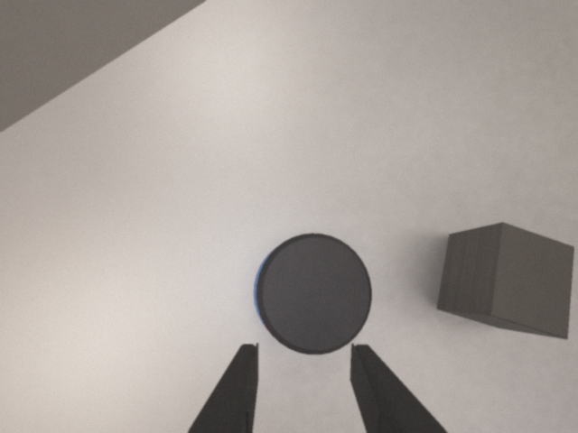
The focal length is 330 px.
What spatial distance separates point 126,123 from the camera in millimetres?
268

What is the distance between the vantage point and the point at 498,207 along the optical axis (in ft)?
1.03

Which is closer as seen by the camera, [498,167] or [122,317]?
[122,317]

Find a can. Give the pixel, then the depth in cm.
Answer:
(312, 293), 23.3 cm

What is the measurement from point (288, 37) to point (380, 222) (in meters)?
0.19

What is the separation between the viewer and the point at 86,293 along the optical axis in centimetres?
23.9

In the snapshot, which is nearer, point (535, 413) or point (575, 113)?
point (535, 413)

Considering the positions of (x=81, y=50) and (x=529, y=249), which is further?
(x=81, y=50)

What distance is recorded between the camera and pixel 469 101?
33.3 cm

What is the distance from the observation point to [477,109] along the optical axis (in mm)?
333

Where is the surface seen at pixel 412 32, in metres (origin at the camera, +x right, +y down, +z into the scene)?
(0.124, -0.185, 0.337)

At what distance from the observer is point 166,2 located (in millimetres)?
1002

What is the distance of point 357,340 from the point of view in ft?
0.88

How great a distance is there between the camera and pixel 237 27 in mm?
303

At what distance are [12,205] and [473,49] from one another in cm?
43.9

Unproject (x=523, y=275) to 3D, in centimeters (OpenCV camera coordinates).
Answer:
(16.4, 4.1, 23.4)

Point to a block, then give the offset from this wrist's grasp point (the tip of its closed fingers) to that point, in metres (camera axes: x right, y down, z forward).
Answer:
[508, 280], offset (0.145, -0.017, 0.090)

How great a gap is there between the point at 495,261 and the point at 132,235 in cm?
26.5

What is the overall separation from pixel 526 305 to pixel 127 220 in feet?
0.96
